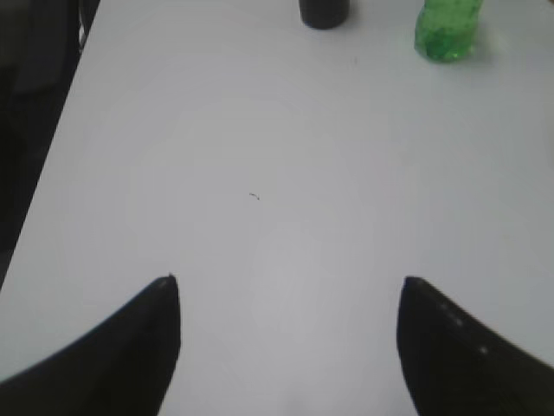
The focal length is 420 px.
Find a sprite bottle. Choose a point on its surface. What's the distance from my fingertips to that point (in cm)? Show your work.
Where the fingertips would meet: pixel (287, 310), depth ≈ 12.0 cm
Sprite bottle: pixel (447, 22), depth ≈ 42.0 cm
Ahead = object depth − fingertip depth = 42.0 − 12.0 = 30.0 cm
Right of the fingertips ≈ 16.2 cm
Down from the fingertips ≈ -20.2 cm
Total distance = √(ahead² + right² + down²) = √(30.0² + 16.2² + (-20.2)²) = 39.6 cm
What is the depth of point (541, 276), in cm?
33.9
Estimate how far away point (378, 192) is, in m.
0.399
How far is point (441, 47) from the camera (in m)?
0.449
